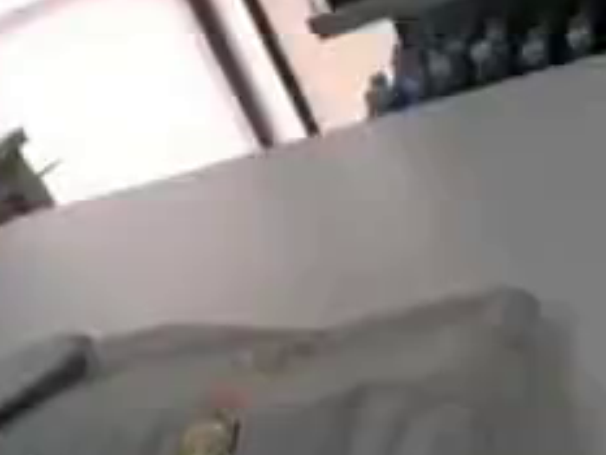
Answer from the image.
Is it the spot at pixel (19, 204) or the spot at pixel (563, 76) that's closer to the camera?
spot at pixel (563, 76)

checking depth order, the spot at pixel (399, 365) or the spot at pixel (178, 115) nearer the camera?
spot at pixel (399, 365)

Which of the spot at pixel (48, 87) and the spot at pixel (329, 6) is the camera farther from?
spot at pixel (48, 87)

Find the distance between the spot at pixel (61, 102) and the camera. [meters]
2.77

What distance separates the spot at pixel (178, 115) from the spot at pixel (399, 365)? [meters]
2.35

